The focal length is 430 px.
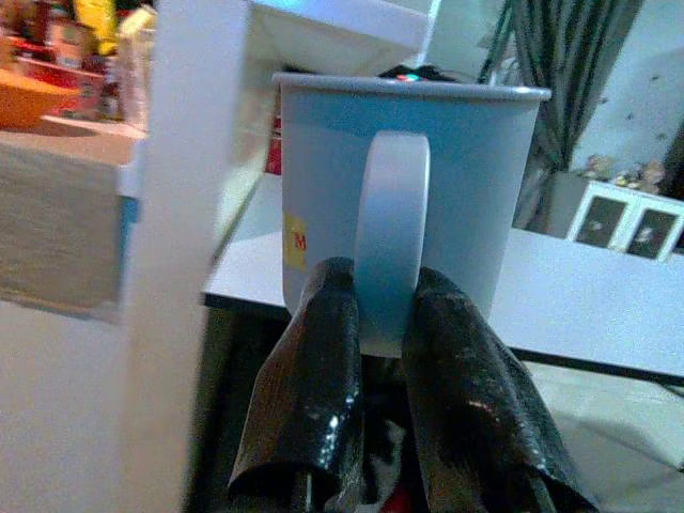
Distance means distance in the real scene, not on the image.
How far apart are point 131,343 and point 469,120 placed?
21.95 inches

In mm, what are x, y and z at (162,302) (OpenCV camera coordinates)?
(-220, 64, 528)

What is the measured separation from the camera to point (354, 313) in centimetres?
7.5

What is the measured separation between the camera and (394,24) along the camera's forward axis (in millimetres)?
489

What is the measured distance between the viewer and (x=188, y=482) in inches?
24.44

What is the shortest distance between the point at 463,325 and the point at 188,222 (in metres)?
0.47

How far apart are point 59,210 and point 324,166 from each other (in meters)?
0.49

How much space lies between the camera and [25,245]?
1.647ft

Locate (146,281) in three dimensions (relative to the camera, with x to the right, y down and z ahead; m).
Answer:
(-0.236, 0.037, 0.520)

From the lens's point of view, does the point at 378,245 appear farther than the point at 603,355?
No

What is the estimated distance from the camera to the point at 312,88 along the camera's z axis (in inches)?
4.18

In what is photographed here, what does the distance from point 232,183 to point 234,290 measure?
0.570 feet

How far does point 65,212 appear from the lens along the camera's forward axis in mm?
488

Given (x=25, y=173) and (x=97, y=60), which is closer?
(x=25, y=173)

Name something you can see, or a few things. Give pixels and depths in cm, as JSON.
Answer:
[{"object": "blue mug", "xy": [406, 203], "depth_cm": 8.2}]

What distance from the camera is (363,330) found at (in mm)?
87

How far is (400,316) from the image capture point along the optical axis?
85mm

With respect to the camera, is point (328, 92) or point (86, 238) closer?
point (328, 92)
